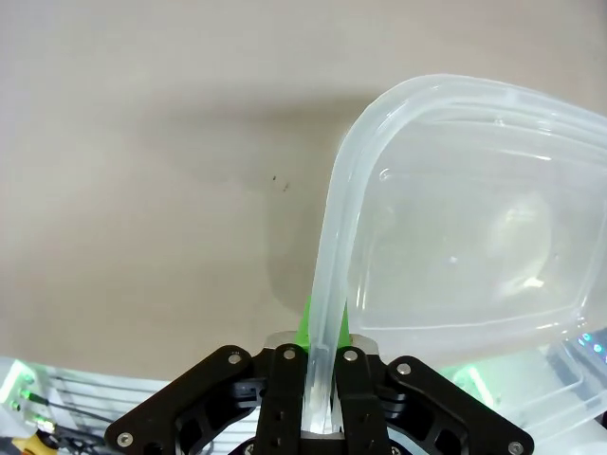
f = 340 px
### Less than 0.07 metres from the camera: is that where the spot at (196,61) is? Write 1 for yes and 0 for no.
0

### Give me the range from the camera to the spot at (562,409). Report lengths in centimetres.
approx. 29.5 centimetres

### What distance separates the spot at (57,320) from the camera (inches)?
approx. 8.2 inches

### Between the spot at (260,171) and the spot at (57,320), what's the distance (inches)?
approx. 7.6 inches

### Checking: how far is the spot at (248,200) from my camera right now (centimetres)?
approx. 19.2 centimetres

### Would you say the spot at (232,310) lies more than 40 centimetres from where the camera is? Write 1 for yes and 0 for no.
0

